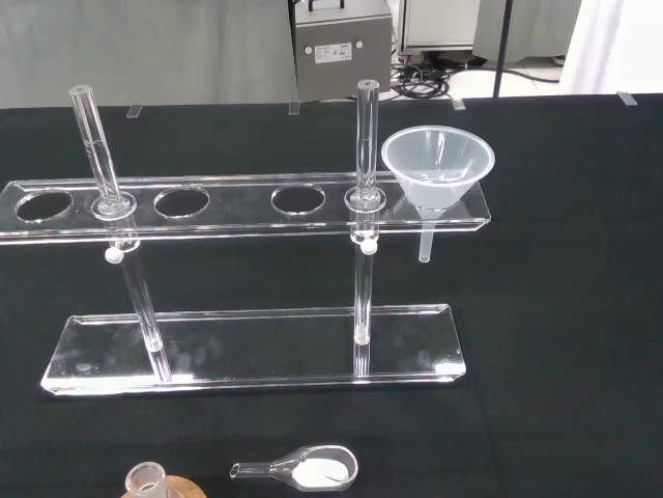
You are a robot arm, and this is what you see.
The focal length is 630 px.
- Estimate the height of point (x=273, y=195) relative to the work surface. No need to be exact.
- It's 19 centimeters up.
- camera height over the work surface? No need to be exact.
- The camera is at 49 centimeters.
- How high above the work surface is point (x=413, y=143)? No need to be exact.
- Its height is 22 centimeters.
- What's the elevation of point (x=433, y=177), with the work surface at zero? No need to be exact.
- It's 19 centimeters up.
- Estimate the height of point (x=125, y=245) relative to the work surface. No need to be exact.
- It's 16 centimeters up.
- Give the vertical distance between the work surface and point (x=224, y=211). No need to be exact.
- Its height is 18 centimeters.
